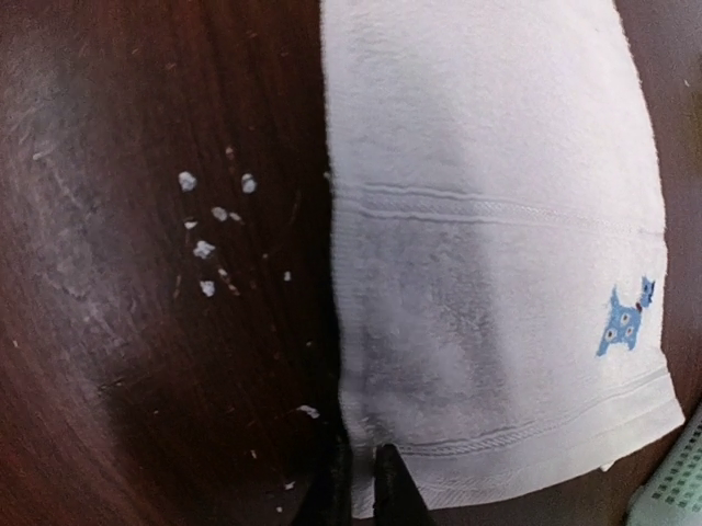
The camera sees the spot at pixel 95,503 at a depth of 6.7 cm.
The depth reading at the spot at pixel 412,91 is 8.8 cm.
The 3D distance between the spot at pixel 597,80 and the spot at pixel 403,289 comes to 12.1 cm.
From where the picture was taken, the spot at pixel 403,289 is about 9.3 cm away.
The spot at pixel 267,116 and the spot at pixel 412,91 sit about 3.8 cm from each other.
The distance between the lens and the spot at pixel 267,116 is 7.5 cm.
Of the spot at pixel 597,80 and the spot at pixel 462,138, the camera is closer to the spot at pixel 462,138.
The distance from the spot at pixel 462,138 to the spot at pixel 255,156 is 5.5 cm.
